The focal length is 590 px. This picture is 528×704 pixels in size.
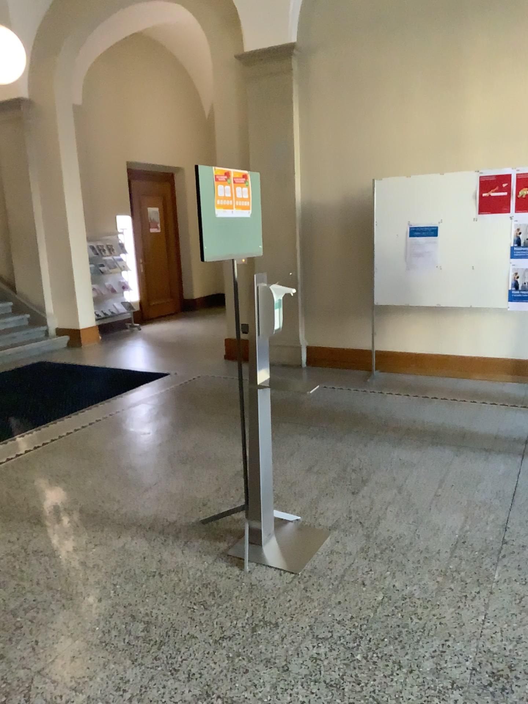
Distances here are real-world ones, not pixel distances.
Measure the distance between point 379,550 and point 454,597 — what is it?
434 mm

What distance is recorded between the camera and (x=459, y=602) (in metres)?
2.41

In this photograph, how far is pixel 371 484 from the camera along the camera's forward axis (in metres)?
3.50

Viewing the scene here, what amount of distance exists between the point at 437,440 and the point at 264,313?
6.93 feet

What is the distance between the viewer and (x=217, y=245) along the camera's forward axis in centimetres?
272

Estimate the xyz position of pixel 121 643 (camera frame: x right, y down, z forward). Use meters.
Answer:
(-0.54, 1.14, 2.24)

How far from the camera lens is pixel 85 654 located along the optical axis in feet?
7.18

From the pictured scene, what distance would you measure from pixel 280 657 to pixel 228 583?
0.51 meters

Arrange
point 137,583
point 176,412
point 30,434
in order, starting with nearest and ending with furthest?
point 137,583 → point 30,434 → point 176,412

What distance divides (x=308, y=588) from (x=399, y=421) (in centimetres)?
226

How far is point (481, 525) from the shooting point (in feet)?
9.78

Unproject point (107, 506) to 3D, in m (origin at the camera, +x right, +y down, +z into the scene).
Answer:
(-0.89, 0.93, 3.36)

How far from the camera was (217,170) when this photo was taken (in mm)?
2660

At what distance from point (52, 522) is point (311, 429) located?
198 cm

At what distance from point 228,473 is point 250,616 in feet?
4.68

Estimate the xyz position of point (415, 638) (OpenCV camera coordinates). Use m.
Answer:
(0.57, 1.11, 2.21)

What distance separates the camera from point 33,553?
2893 millimetres

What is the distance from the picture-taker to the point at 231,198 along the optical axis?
8.82ft

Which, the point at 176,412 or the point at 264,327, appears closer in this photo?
the point at 264,327

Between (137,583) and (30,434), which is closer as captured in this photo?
(137,583)

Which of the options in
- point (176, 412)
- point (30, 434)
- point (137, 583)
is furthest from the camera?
point (176, 412)

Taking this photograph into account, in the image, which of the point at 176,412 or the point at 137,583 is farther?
the point at 176,412

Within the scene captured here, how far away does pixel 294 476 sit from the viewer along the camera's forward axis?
11.9 ft
